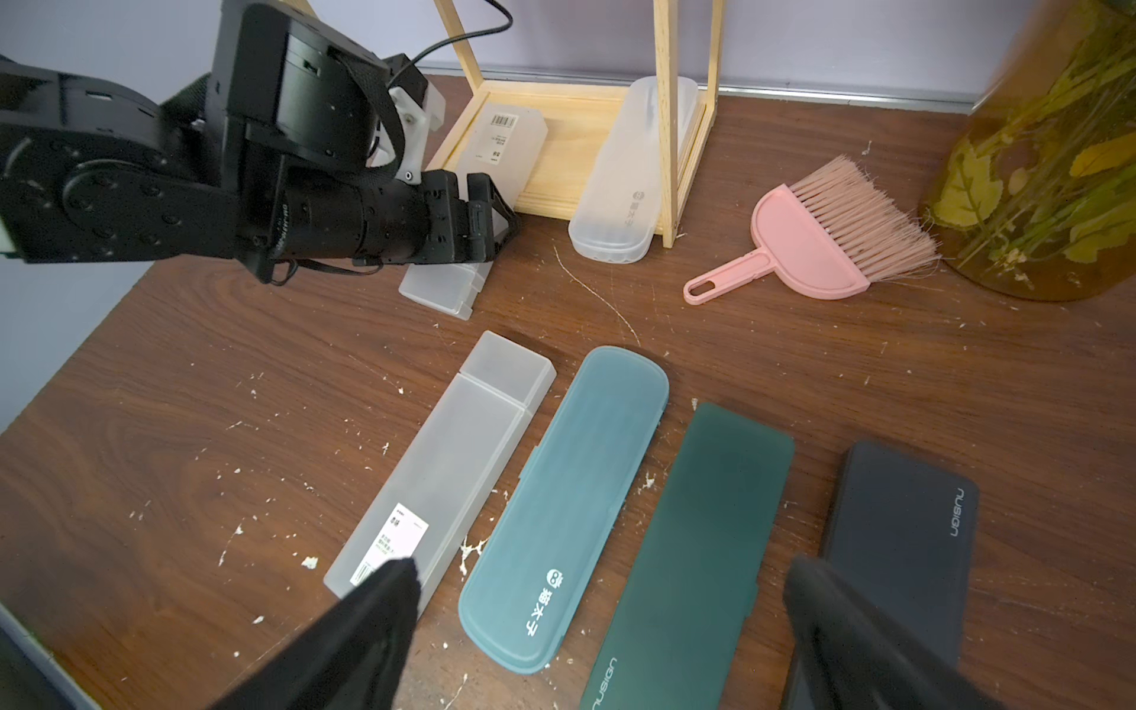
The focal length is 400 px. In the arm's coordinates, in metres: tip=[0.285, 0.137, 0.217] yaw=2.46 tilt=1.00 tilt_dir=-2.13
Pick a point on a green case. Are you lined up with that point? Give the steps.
Green case: pixel (688, 597)
Spot straight below the gripper: (642, 596)
Offset right in the picture ≈ 0.028 m
Offset up in the picture ≈ -0.001 m
Picture right, in the arm's axes = (cos(yaw), sin(yaw)) = (cos(2.46), sin(2.46)) = (-0.777, 0.630)
Picture up, in the arm's axes = (-sin(yaw), cos(yaw)) = (-0.630, -0.777)
Move = offset right * picture right + offset up * picture up = 0.028 * (-0.777, 0.630) + (-0.001) * (-0.630, -0.777) = (-0.021, 0.018) m
Goal = tip + move = (0.285, 0.137) + (-0.021, 0.018) = (0.264, 0.155) m
Length of the move = sqrt((-0.021)^2 + 0.018^2) = 0.028 m
Lined up (within 0.02 m)? 0.028 >= 0.02, so no
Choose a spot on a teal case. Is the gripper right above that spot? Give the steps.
Teal case: pixel (526, 583)
Spot straight below the gripper: (642, 596)
Offset right in the picture ≈ -0.078 m
Offset up in the picture ≈ 0.007 m
Picture right, in the arm's axes = (cos(yaw), sin(yaw)) = (cos(2.46), sin(2.46)) = (-0.777, 0.630)
Picture up, in the arm's axes = (-sin(yaw), cos(yaw)) = (-0.630, -0.777)
Move = offset right * picture right + offset up * picture up = -0.078 * (-0.777, 0.630) + 0.007 * (-0.630, -0.777) = (0.056, -0.055) m
Goal = tip + move = (0.285, 0.137) + (0.056, -0.055) = (0.341, 0.082) m
Length of the move = sqrt(0.056^2 + (-0.055)^2) = 0.078 m
Lined up (within 0.02 m)? 0.078 >= 0.02, so no
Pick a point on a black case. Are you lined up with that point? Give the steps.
Black case: pixel (897, 543)
Spot straight below the gripper: (642, 596)
Offset right in the picture ≈ 0.153 m
Offset up in the picture ≈ 0.026 m
Picture right, in the arm's axes = (cos(yaw), sin(yaw)) = (cos(2.46), sin(2.46)) = (-0.777, 0.630)
Picture up, in the arm's axes = (-sin(yaw), cos(yaw)) = (-0.630, -0.777)
Move = offset right * picture right + offset up * picture up = 0.153 * (-0.777, 0.630) + 0.026 * (-0.630, -0.777) = (-0.135, 0.076) m
Goal = tip + move = (0.285, 0.137) + (-0.135, 0.076) = (0.150, 0.213) m
Length of the move = sqrt((-0.135)^2 + 0.076^2) = 0.155 m
Lined up (within 0.02 m)? 0.155 >= 0.02, so no
